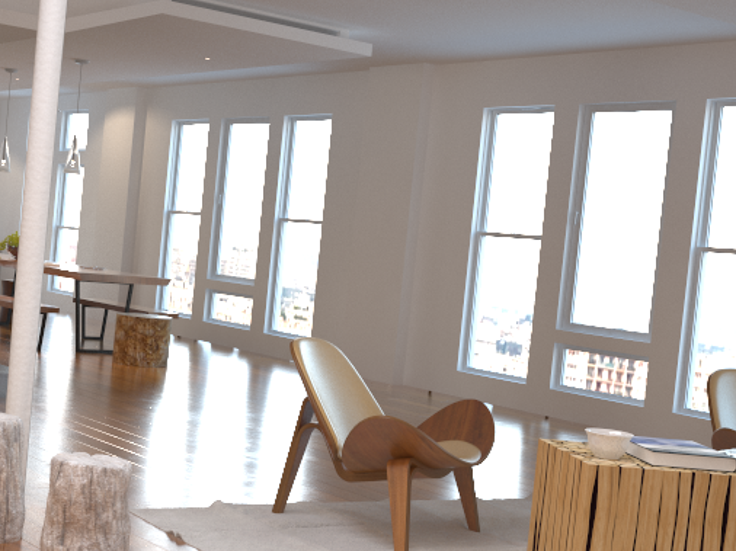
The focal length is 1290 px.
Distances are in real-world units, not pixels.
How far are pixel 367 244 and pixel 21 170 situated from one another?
7.37m

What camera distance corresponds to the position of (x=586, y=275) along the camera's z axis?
31.9ft

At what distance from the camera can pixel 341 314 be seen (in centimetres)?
1169

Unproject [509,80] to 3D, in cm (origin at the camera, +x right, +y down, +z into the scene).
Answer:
(110, -153, 1031)

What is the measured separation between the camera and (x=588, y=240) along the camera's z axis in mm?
9724

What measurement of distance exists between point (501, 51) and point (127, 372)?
3759 millimetres

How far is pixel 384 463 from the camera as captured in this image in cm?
485

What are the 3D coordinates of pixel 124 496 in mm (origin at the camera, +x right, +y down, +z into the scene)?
(-807, 735, 4216)

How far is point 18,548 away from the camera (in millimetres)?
4240

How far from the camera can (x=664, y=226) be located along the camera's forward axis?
914 cm

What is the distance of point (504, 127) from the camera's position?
1049 centimetres

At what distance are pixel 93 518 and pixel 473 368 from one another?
6601 millimetres

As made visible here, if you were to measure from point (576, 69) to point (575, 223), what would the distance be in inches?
45.1

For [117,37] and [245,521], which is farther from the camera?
[117,37]

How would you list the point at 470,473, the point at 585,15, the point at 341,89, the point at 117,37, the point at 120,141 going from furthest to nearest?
the point at 120,141
the point at 341,89
the point at 117,37
the point at 585,15
the point at 470,473

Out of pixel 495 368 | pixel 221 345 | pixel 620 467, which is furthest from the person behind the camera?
pixel 221 345

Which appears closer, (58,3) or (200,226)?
(58,3)

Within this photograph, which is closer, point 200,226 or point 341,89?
point 341,89

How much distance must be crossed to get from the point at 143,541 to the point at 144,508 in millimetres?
557

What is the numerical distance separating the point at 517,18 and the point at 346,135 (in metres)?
3.43

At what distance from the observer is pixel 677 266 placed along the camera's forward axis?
9.04 metres

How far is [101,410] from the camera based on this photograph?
7.63 metres

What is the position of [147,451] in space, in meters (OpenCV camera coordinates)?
(-1.11, 0.89, 6.40)
